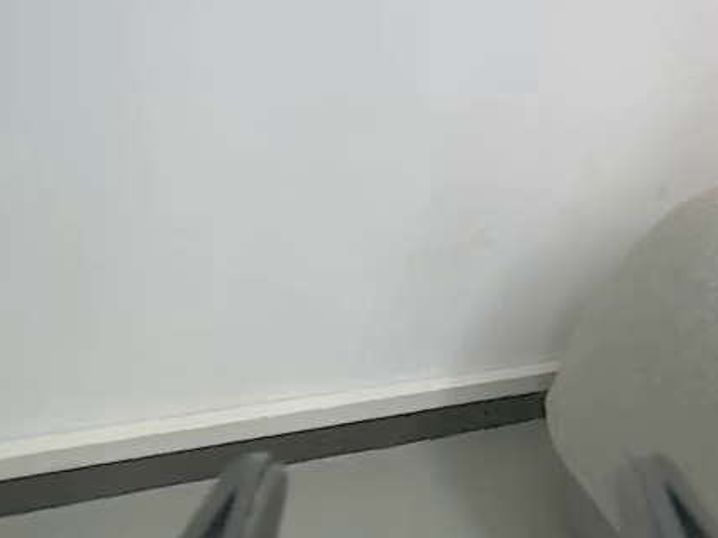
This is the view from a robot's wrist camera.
Input: Depth reading at point 215,295, in centimeters?
Output: It's roughly 59.8 centimeters from the lens.
Input: depth from camera for point 551,508
In centimeters, please.
Output: Roughly 72.5 centimeters from the viewpoint.
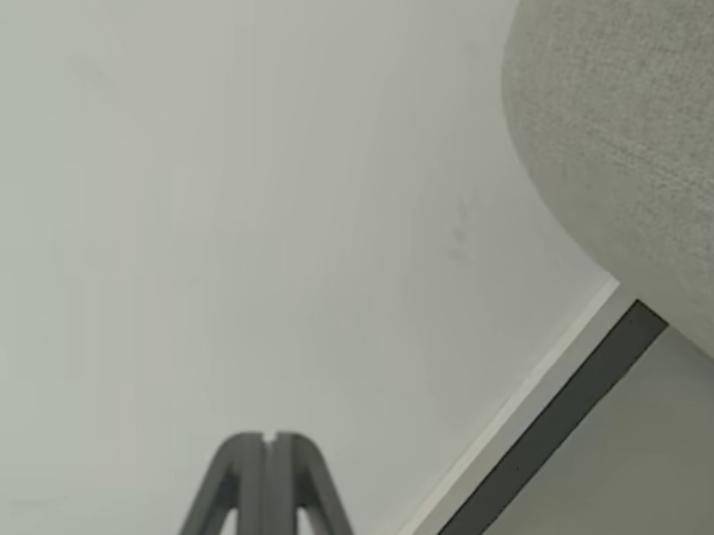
Input: Depth reading at point 449,174, in centimeters?
Output: It's roughly 61.4 centimeters from the lens.
Input: depth from camera for point 90,464
In centimeters, please.
Output: Roughly 62.5 centimeters from the viewpoint.
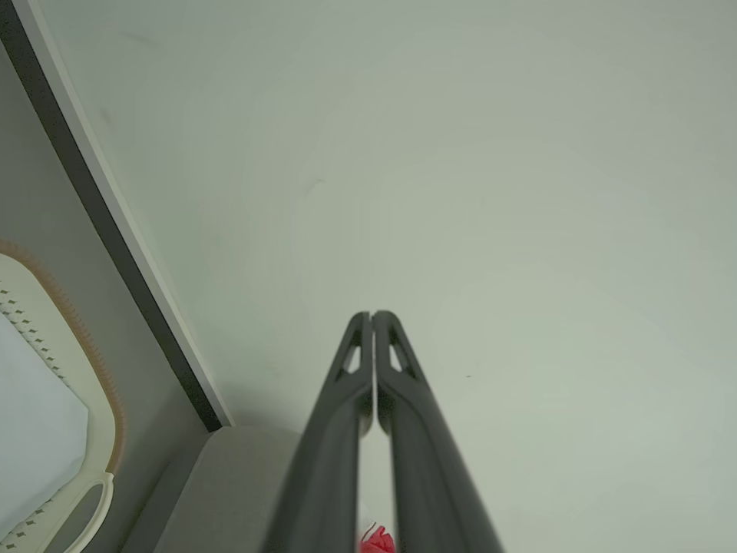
Input: Depth reading at point 346,83, in centimeters?
Output: It's roughly 48.6 centimeters from the lens.
Input: depth from camera for point 286,331
In centimeters, please.
Output: Roughly 69.9 centimeters from the viewpoint.
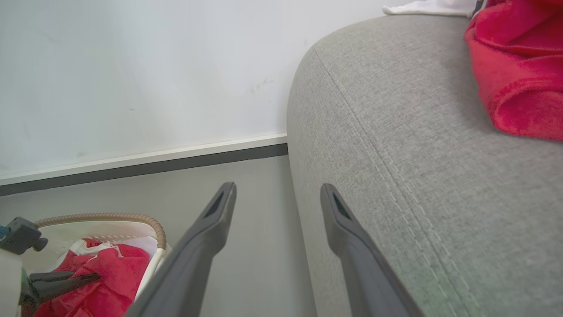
Input: Depth reading at point 187,256, in centimeters?
Output: It's roughly 6.7 centimeters from the lens.
Input: depth from camera for point 246,289
In centimeters, please.
Output: Roughly 37.7 centimeters from the viewpoint.
